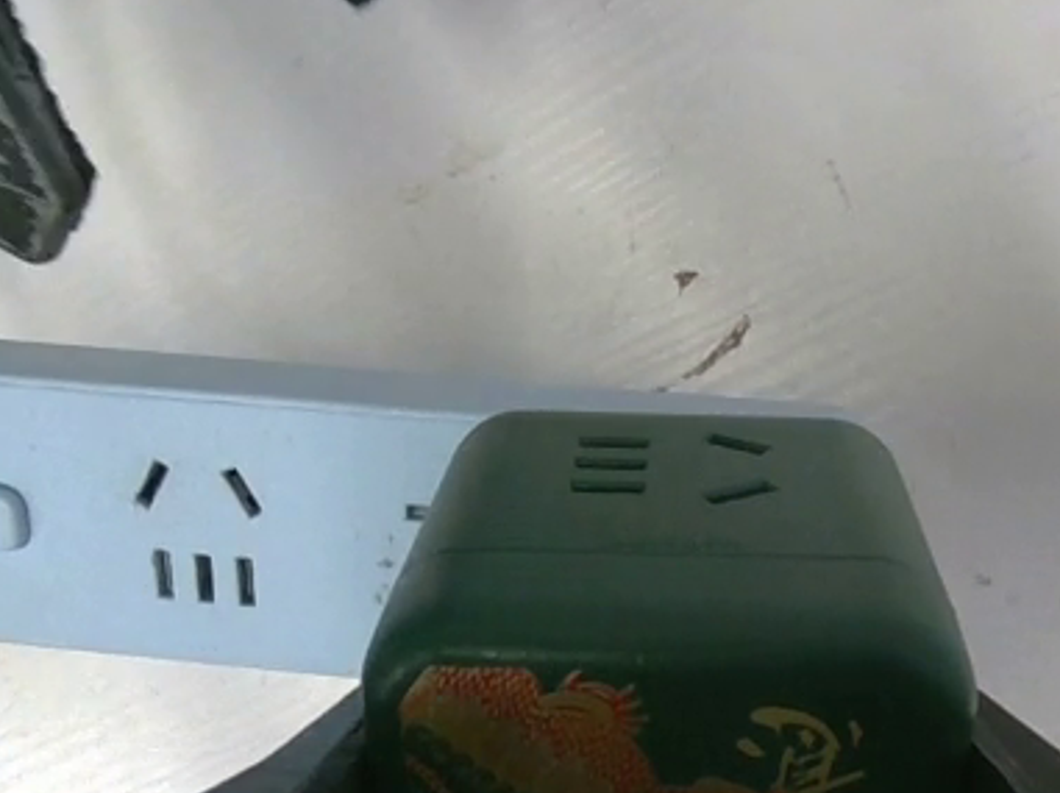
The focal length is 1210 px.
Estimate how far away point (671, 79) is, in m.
0.242
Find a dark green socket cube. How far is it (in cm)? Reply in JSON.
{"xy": [669, 691], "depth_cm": 10.2}
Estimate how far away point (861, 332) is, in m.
0.239
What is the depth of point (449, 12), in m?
0.248
